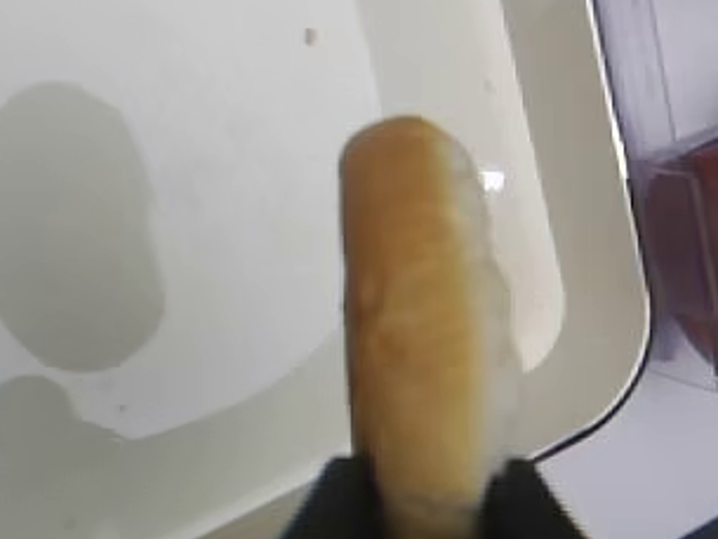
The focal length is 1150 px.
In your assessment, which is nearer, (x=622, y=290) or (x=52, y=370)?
(x=52, y=370)

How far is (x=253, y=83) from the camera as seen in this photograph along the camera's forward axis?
9.98 inches

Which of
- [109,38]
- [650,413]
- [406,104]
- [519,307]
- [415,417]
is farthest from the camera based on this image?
[650,413]

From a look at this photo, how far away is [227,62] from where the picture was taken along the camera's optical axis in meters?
0.251

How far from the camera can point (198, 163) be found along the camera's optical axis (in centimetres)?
25.2

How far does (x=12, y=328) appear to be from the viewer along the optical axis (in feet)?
0.791

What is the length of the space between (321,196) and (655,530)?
14.6 centimetres

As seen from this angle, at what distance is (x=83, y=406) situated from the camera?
0.250 m

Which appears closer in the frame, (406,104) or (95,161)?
(95,161)

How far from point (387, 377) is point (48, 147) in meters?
0.147

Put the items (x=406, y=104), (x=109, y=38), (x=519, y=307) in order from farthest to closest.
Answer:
1. (x=519, y=307)
2. (x=406, y=104)
3. (x=109, y=38)

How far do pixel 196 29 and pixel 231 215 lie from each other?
0.133 feet

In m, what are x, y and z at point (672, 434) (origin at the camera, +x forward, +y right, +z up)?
(0.325, 0.089, -0.047)

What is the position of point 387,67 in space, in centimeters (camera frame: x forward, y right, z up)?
(26.7, 0.7, 4.7)

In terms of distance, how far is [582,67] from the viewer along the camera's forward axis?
10.48 inches

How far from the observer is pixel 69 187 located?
0.241 metres

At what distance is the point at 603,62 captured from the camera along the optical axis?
26.3cm

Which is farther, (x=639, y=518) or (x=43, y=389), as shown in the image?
(x=639, y=518)

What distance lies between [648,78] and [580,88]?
16 millimetres

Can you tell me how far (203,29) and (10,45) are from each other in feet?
0.129

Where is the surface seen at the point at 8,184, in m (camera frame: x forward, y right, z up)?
(0.236, -0.070, 0.017)

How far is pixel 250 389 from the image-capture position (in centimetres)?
26.6

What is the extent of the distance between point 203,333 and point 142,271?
20 mm
